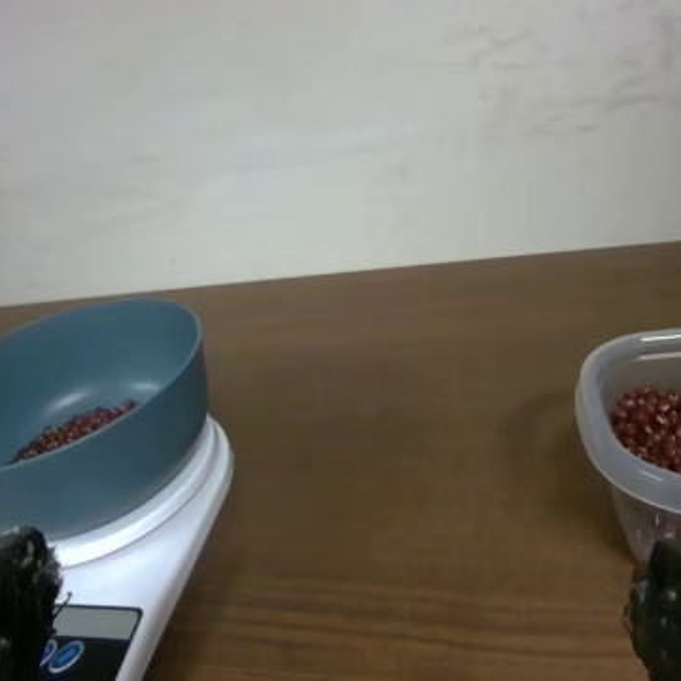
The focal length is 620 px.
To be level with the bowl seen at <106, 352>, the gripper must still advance 11.5 in.
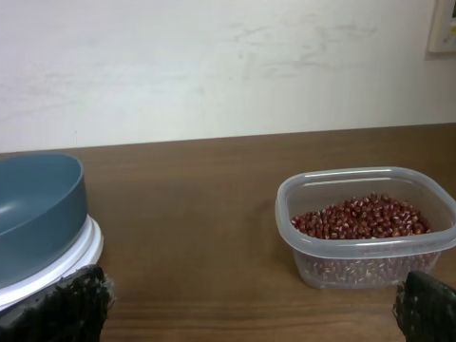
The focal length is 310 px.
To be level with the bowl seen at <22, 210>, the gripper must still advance 9.1 in.
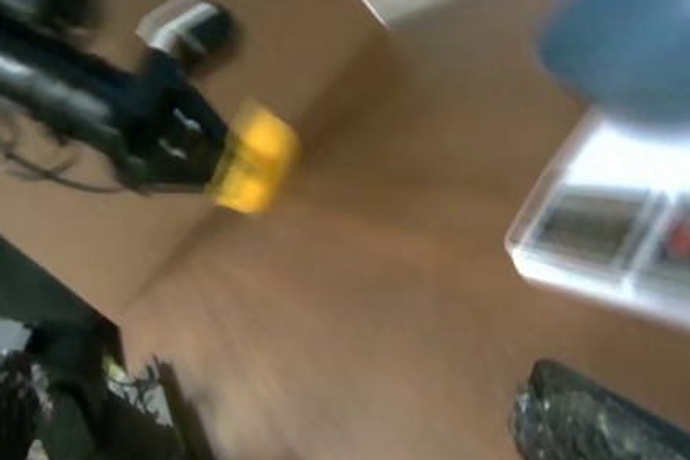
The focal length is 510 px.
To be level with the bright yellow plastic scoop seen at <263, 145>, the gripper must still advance 8.5 in.
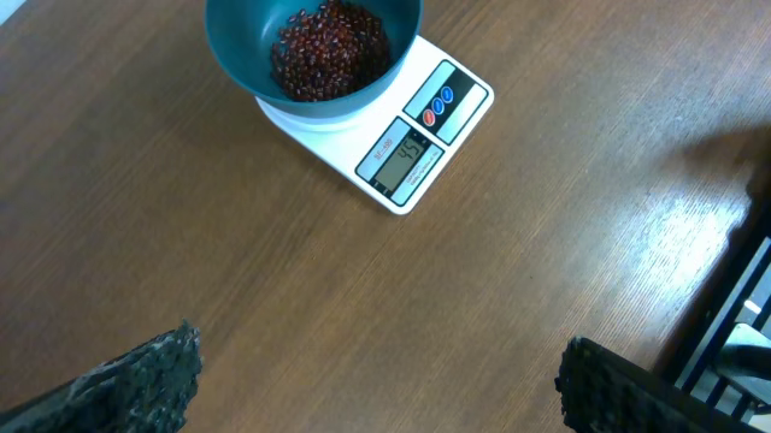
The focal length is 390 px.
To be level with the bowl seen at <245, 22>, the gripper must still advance 12.0 in.
